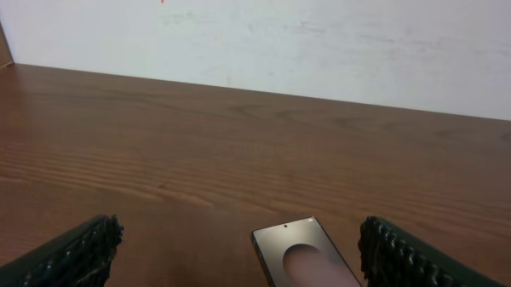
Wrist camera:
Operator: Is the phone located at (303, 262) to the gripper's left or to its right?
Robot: right
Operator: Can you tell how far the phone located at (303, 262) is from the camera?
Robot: about 10.1 inches
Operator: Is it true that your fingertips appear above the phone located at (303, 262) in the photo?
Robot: yes
